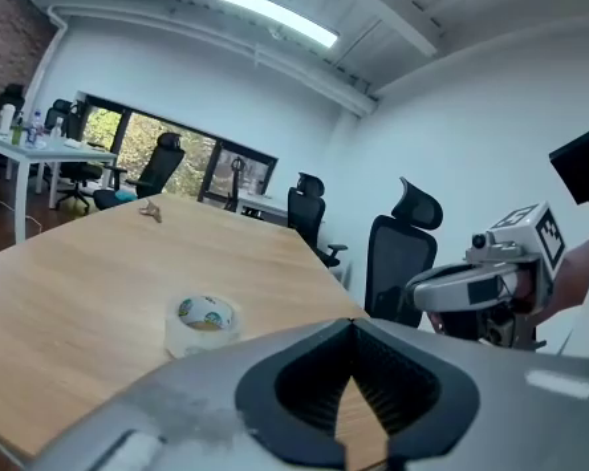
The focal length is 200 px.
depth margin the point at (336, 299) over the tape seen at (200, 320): 0.249 m
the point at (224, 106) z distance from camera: 2.457 m
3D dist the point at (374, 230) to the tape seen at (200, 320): 0.504 m
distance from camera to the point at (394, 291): 0.630 m
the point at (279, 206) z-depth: 2.147 m
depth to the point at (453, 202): 0.979 m
